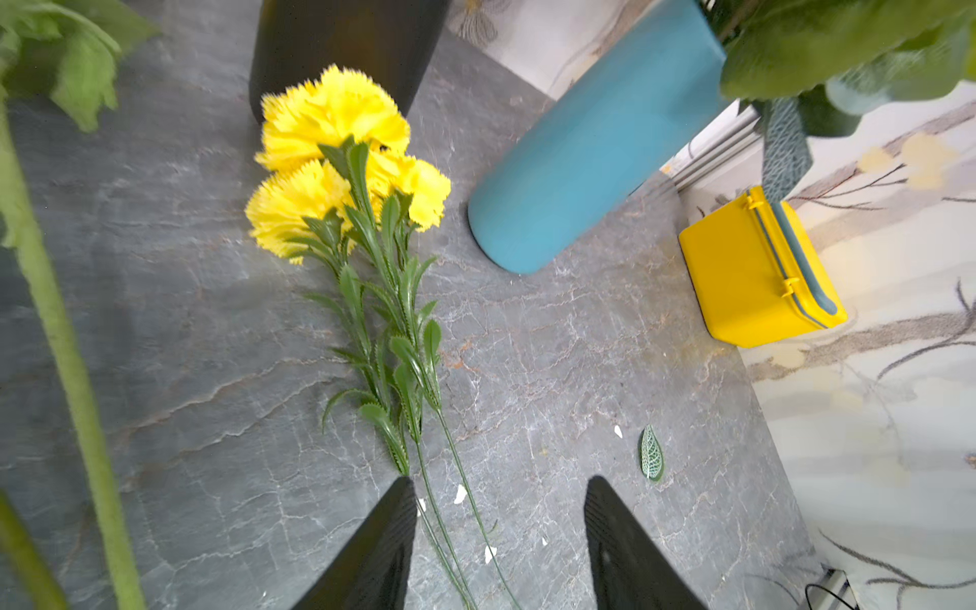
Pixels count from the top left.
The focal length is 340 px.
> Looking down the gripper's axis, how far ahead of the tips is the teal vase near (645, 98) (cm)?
16.6 cm
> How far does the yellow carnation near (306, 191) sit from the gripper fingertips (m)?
0.171 m
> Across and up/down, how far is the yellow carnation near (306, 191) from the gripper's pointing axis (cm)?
Left 10.2 cm and up 5.5 cm
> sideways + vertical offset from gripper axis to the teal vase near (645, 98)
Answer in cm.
Right 8.8 cm and up 9.7 cm
